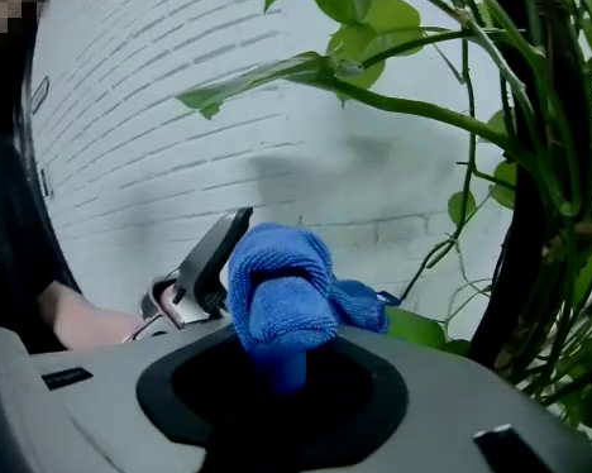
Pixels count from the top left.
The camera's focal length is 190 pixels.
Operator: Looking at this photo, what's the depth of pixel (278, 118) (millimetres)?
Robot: In camera coordinates, pixel (278, 118) has a depth of 380 mm.
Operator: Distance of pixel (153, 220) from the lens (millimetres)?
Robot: Relative to the camera, pixel (153, 220) sits at a depth of 512 mm.
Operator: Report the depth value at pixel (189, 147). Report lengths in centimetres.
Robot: In camera coordinates, pixel (189, 147) has a depth of 41.7 cm.
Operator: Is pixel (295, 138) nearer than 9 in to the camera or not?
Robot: no
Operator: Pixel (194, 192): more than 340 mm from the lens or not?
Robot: yes
